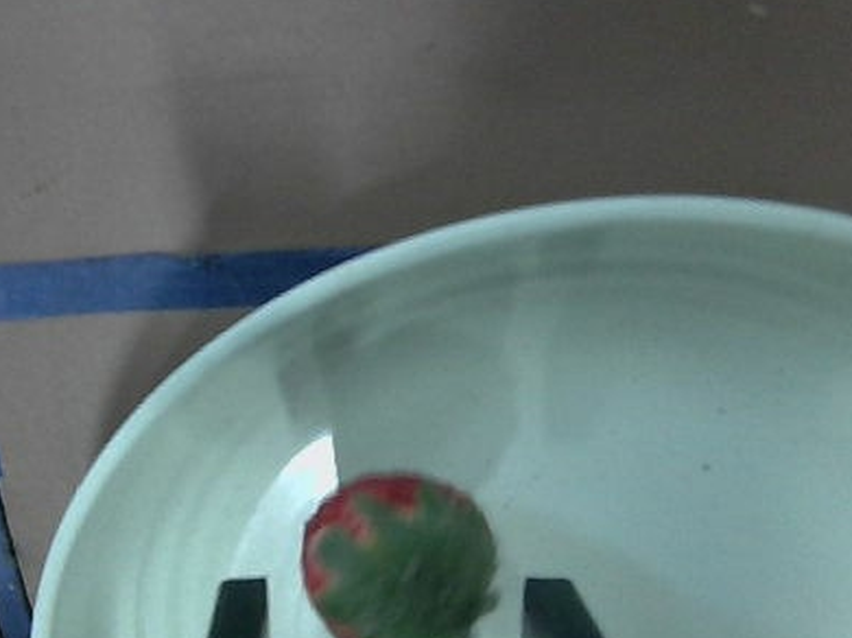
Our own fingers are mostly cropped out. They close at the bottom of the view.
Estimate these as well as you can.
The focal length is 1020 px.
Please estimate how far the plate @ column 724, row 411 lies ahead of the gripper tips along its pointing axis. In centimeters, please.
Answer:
Roughly 1.4 cm
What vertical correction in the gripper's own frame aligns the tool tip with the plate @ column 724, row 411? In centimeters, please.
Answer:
3.2 cm up
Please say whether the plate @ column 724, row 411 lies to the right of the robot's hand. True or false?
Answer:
True
